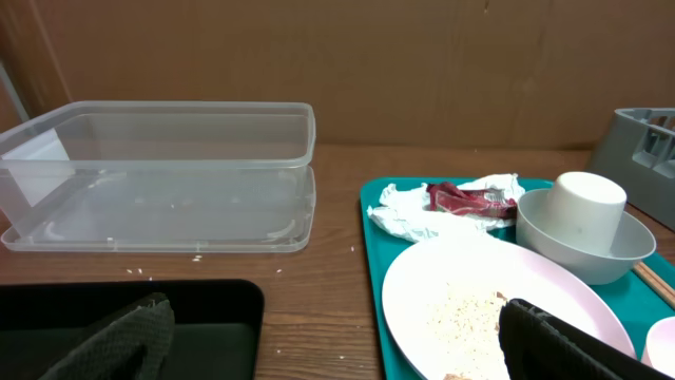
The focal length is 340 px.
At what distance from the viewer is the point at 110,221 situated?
1.134 feet

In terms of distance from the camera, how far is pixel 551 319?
7.8 cm

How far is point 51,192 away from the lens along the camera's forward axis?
1.071 feet

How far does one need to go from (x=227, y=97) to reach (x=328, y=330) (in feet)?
1.454

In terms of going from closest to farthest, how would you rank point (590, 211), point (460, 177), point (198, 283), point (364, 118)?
point (198, 283) < point (590, 211) < point (460, 177) < point (364, 118)

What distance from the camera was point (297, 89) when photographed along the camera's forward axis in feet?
1.869

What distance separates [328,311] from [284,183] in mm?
122

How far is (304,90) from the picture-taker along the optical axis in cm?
57.1

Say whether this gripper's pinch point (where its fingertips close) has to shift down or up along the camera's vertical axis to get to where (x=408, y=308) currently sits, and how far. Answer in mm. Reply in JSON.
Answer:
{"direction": "down", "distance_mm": 64}

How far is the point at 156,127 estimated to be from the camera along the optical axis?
46.7cm

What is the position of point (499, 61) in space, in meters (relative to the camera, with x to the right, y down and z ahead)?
(0.258, -0.208, 0.547)

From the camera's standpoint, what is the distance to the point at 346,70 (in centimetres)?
55.3

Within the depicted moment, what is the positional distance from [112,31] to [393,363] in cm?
60.6

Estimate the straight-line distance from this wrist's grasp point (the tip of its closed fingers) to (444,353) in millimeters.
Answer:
199

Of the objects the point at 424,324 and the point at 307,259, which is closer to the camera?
the point at 424,324

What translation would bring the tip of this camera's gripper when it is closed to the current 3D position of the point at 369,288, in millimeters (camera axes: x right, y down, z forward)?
(30, 57, 225)

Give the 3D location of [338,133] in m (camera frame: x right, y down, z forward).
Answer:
(-0.002, -0.103, 0.613)

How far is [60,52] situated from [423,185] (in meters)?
0.600

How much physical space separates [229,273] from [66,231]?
0.179 m

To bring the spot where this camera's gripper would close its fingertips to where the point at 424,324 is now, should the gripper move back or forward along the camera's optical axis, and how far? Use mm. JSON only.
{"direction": "forward", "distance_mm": 180}

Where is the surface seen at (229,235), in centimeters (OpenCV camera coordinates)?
(-11.5, 4.7, 36.0)

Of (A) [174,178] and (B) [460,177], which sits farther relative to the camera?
(B) [460,177]

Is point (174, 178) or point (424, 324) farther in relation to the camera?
point (174, 178)

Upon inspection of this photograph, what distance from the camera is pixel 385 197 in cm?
40.7

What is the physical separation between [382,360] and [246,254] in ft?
0.564

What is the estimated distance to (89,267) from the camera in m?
0.330

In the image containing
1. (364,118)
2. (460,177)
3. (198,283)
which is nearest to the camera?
(198,283)
